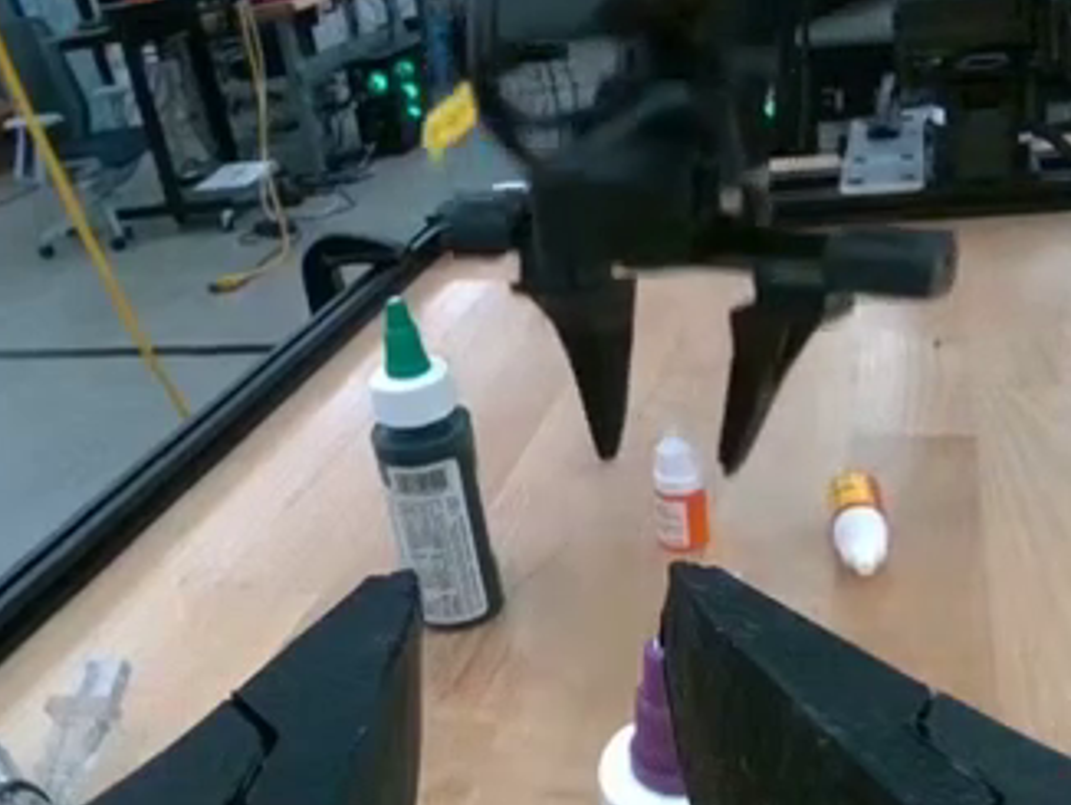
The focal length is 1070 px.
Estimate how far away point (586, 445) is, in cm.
49.4
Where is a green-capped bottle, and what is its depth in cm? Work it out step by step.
Location: (428, 478)
Opposite edges: (397, 294), (455, 624)
Size in pixels = sqrt((455 - 397)**2 + (624 - 294)**2) = 335 px
Physical size ~ 12.1 cm
Depth = focal length * physical size / size in pixels = 1070 * 12.1 / 335 = 38.6 cm
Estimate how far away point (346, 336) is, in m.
0.665
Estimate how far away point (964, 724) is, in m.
0.069
